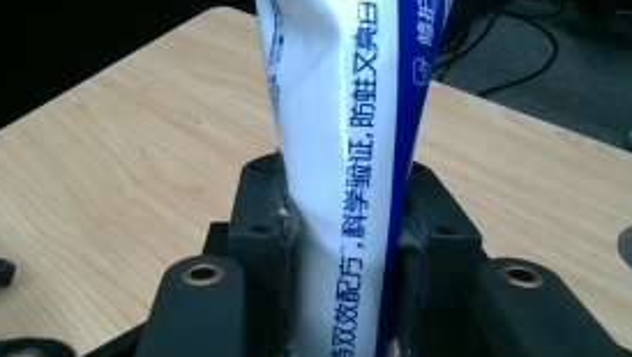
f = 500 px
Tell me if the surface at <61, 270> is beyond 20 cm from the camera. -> yes
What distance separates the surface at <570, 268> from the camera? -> approximately 33.7 cm
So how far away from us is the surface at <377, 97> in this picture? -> approximately 7.4 cm
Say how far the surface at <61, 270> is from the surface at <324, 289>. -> approximately 35.5 cm
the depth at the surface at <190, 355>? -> approximately 5.6 cm
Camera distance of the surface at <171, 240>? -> approximately 38.1 cm
